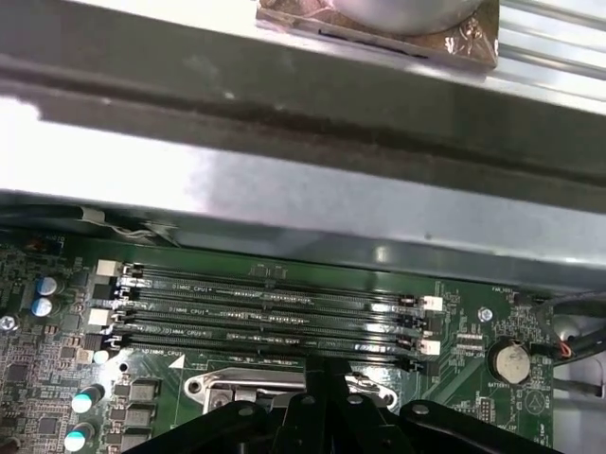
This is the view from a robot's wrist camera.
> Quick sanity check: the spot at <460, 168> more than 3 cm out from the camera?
yes
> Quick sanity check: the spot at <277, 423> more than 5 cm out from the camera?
yes
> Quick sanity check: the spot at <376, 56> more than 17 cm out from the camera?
yes
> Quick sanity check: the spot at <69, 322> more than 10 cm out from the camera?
yes
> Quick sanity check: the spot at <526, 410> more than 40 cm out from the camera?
no
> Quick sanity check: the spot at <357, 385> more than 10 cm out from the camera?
yes
